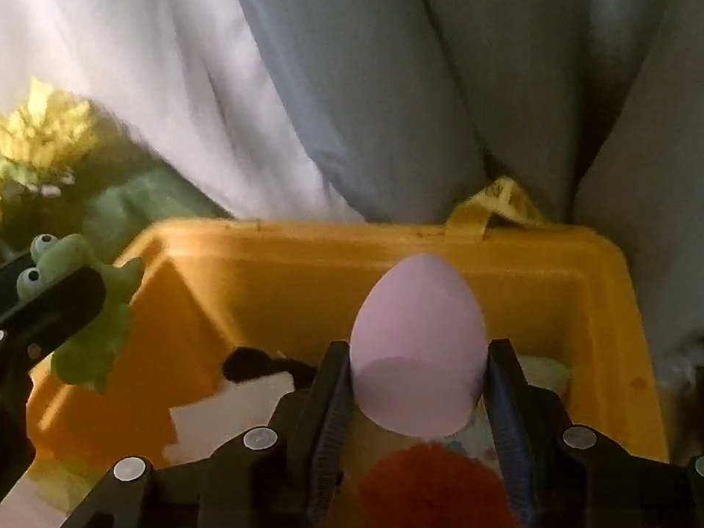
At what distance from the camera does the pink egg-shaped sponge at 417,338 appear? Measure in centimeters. It's about 10.1 centimeters away.
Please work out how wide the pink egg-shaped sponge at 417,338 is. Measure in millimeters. Something like 33 millimeters.
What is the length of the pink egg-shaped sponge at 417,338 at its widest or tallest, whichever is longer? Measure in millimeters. I make the pink egg-shaped sponge at 417,338 about 49 millimeters.
